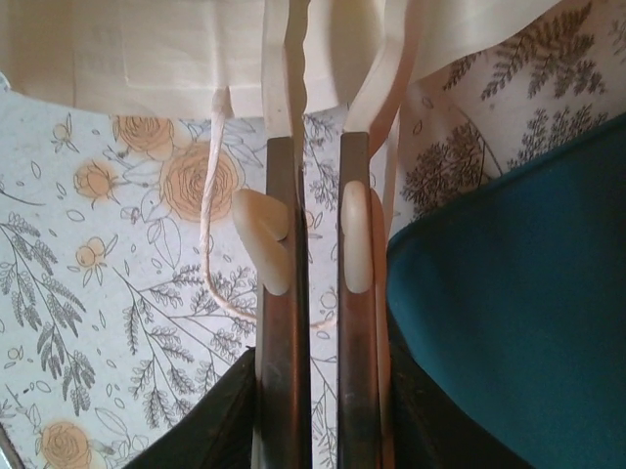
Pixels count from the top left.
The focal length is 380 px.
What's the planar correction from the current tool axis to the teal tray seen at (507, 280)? 8.7 centimetres right, 2.5 centimetres down
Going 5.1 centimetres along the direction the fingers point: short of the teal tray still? yes
